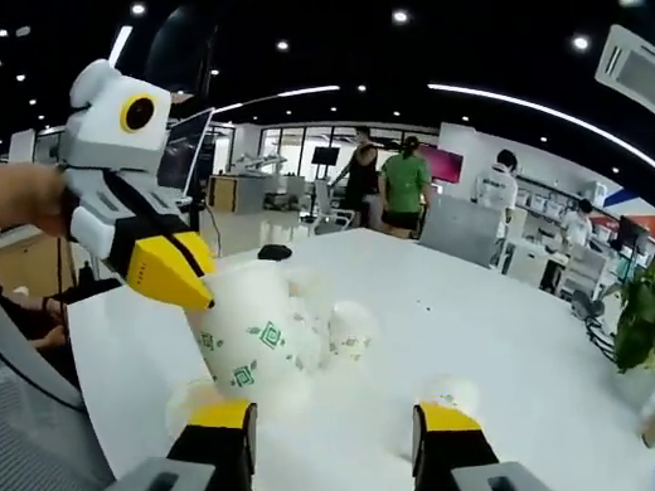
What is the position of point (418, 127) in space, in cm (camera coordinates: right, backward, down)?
(193.1, -511.2, -260.8)

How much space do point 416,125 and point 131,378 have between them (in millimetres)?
6033

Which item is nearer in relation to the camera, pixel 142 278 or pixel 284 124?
pixel 142 278

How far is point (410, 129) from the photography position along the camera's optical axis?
519.7cm

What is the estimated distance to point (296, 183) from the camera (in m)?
5.380

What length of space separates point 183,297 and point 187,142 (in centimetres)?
68.0

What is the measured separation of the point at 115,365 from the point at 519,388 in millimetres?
616

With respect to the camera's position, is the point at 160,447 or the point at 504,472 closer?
the point at 504,472

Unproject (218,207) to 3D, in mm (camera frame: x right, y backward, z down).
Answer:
(-2215, -5076, -831)

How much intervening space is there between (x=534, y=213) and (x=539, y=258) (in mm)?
2473

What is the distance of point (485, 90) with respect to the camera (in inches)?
105.71

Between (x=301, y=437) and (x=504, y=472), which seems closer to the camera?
(x=504, y=472)

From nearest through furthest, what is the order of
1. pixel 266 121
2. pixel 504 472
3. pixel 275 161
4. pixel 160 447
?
1. pixel 504 472
2. pixel 160 447
3. pixel 275 161
4. pixel 266 121

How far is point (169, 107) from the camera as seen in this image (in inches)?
6.06

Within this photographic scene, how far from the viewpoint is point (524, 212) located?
7.785 feet

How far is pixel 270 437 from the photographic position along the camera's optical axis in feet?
0.697

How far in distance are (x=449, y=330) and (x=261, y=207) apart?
16.825ft

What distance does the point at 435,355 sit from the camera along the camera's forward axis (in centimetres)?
38.3

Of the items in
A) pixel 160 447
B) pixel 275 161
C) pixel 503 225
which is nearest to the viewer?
pixel 160 447

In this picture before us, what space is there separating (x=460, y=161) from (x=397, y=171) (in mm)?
1115

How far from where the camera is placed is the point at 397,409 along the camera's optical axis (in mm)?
268

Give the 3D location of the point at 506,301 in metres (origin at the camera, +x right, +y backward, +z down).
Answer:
(0.541, -0.653, 0.152)

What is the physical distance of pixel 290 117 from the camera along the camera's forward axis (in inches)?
224.57
